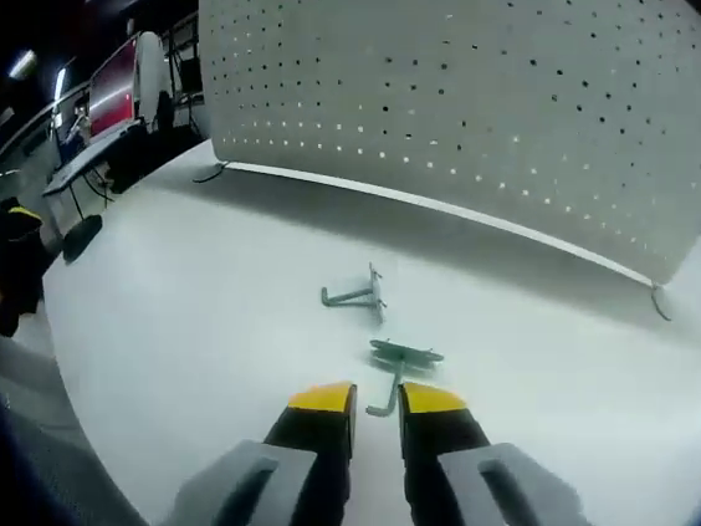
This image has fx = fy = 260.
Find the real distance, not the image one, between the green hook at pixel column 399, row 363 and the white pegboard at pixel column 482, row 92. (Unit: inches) 8.9 inches
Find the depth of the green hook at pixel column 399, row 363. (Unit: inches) 5.9 inches
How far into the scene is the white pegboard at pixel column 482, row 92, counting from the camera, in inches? 6.7 inches
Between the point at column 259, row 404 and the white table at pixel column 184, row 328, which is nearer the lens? the point at column 259, row 404
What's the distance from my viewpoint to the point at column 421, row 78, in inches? 7.4 inches
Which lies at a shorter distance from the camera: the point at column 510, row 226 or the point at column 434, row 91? the point at column 434, row 91
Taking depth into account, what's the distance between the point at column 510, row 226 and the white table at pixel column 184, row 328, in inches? 12.9 inches
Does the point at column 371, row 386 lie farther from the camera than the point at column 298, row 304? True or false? false
